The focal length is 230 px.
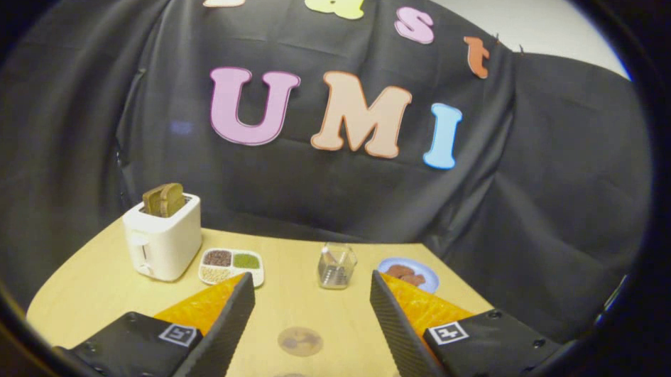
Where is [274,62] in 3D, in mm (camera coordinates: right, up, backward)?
(-203, 501, -677)

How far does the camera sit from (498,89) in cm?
99.0

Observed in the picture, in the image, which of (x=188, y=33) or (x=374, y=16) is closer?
(x=188, y=33)

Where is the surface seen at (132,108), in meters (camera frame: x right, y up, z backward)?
(-0.738, 0.339, -0.558)

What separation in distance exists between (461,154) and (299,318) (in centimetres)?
100.7

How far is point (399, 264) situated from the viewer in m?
0.666

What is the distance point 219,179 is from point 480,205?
1.275m

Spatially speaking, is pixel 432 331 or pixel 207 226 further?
pixel 207 226

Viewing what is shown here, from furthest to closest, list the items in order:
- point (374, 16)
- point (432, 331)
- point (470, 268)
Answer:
point (470, 268) > point (374, 16) > point (432, 331)

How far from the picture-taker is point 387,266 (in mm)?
641

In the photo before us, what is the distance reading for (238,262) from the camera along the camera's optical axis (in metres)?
0.520

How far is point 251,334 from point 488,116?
1380mm

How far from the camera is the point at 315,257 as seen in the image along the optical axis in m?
0.651

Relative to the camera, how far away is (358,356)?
327mm

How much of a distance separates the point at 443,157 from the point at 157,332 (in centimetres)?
107.5

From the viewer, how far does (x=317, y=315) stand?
425 millimetres

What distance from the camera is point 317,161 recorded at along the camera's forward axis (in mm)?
815

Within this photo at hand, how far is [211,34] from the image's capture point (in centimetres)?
57.1

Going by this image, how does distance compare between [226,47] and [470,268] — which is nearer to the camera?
[226,47]

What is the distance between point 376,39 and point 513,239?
1.222 meters

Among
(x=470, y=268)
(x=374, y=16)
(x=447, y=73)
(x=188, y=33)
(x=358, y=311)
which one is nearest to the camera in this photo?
(x=358, y=311)

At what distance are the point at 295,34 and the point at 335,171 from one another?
2.011ft

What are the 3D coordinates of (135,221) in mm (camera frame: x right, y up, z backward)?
(-380, -75, -320)
